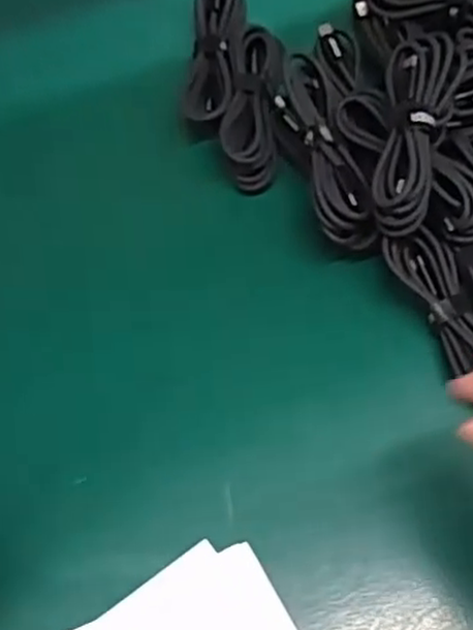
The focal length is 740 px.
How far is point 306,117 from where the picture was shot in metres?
0.458

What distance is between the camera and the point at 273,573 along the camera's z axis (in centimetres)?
37.0

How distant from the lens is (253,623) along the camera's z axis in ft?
1.171

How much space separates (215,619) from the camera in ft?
1.181

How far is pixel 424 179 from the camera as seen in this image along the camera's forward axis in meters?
0.414

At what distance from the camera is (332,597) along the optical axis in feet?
1.190

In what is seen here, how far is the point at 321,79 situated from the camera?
0.476 metres

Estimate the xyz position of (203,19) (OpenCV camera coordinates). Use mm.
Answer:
(-18, -178, 525)

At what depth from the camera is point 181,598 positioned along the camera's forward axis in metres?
0.365

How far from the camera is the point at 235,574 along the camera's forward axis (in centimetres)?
36.9
